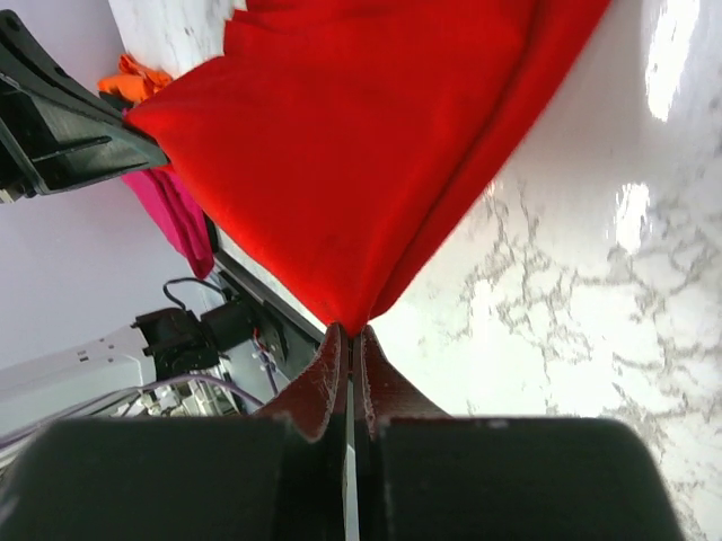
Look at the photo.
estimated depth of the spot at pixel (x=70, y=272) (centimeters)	75.1
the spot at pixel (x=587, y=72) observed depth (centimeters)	15.0
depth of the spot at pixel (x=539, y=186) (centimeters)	18.3
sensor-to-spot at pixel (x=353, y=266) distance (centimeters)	16.1
